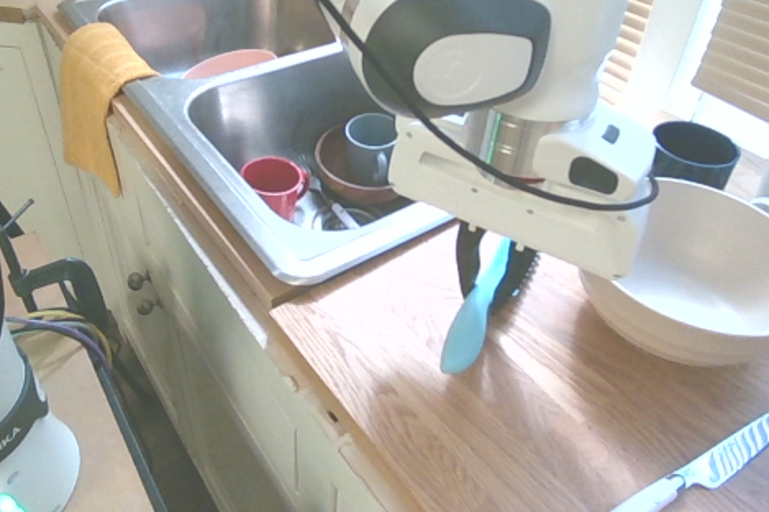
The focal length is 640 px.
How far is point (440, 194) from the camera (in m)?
0.523
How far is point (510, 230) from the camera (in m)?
0.498
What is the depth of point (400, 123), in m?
0.530
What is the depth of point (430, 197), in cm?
53.1
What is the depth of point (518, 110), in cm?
41.5
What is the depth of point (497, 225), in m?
0.504
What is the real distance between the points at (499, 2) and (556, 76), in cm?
7.3
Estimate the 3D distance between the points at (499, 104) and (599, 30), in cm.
7.2
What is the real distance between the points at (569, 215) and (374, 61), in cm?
20.4
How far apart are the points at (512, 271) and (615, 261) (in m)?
0.090
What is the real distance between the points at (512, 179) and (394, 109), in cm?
12.9
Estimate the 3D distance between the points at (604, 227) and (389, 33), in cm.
22.0
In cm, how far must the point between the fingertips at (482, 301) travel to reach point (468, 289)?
2.3
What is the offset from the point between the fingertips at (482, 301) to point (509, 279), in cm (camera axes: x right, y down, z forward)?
1.0, -2.7, -4.6
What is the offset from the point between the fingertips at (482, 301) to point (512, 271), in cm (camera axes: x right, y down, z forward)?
1.1, -3.5, -5.2
